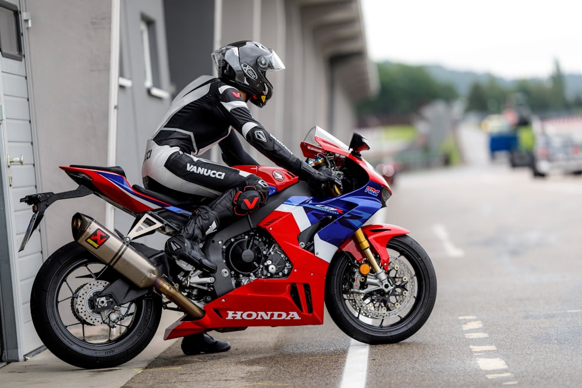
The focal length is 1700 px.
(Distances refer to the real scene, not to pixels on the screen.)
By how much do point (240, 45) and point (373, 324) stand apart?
100 inches

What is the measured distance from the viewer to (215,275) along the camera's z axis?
38.0 ft

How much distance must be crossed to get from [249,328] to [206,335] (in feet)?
7.42

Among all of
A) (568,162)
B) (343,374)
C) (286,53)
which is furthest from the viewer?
(568,162)

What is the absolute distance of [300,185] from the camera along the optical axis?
1205cm

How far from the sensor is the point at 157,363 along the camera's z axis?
11875mm

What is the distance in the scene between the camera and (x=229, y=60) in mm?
11883

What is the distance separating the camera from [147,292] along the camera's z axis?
1130cm

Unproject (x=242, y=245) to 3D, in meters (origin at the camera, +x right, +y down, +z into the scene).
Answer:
(-0.33, 0.36, 11.66)

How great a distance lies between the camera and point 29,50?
1436 cm

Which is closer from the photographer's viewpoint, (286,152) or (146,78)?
(286,152)

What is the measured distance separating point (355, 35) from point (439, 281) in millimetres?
52608

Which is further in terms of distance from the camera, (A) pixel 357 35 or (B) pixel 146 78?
(A) pixel 357 35

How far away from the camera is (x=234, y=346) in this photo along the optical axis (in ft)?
42.9

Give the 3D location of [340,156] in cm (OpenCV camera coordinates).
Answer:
(35, -27, 1212)

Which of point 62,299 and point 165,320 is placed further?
point 165,320

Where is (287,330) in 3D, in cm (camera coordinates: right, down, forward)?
(-3, 116, 1448)

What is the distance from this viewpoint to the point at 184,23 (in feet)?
85.5

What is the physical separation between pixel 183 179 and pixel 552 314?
398cm

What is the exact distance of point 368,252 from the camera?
12055 millimetres

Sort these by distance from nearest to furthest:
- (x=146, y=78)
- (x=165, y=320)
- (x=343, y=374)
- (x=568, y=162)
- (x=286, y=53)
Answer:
(x=343, y=374) < (x=165, y=320) < (x=146, y=78) < (x=286, y=53) < (x=568, y=162)

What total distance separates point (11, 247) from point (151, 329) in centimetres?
165

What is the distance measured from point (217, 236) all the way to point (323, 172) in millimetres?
865
